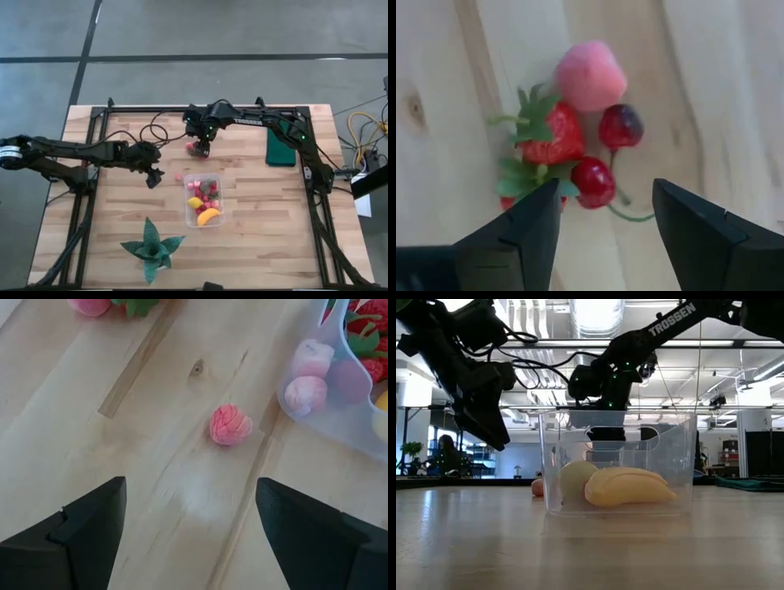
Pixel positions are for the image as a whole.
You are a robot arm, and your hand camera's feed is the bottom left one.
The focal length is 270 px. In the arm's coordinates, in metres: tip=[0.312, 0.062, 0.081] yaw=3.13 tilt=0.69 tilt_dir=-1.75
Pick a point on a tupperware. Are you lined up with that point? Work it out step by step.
Tupperware: pixel (368, 420)
Spot straight below the gripper: (167, 507)
Gap right in the image ≈ 0.122 m
Gap up in the image ≈ 0.050 m
Image right, in the arm's axes = (cos(yaw), sin(yaw)) = (cos(3.13), sin(3.13)) = (-1.000, 0.012)
Image up, in the arm's axes = (-sin(yaw), cos(yaw)) = (-0.012, -1.000)
Move = gap right * image right + gap up * image up = 0.122 * (-1.000, 0.012) + 0.050 * (-0.012, -1.000) = (-0.123, -0.049) m
Target = tip + move = (0.312, 0.062) + (-0.123, -0.049) = (0.189, 0.013) m
Length of the move = sqrt((-0.123)^2 + (-0.049)^2) = 0.132 m
Lined up (within 0.02 m)? 0.132 >= 0.02, so no
